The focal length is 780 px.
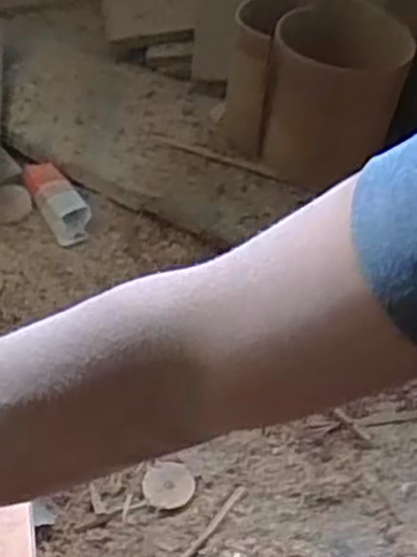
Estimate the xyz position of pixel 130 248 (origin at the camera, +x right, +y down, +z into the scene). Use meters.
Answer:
(-0.099, -0.035, 0.979)

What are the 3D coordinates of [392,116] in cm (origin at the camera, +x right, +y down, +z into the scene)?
(21.6, -18.7, 100.4)

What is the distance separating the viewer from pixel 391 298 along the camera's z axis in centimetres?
25.5

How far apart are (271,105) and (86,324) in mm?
744

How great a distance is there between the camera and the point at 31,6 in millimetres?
1320

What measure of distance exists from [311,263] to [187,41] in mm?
986

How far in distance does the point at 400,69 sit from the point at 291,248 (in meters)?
0.724

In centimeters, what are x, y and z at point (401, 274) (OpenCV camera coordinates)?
(5.9, 0.0, 25.4)

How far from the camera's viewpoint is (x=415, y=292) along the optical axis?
251mm

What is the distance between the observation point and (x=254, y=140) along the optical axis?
40.87 inches

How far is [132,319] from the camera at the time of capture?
0.297 metres

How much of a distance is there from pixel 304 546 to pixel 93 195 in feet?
1.687

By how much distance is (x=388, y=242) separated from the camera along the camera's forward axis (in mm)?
257

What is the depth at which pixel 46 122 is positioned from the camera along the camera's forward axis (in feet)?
3.615

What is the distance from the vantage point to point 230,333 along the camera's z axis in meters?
0.279

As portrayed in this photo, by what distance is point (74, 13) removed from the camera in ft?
4.285

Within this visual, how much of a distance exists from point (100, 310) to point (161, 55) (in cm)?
94.0
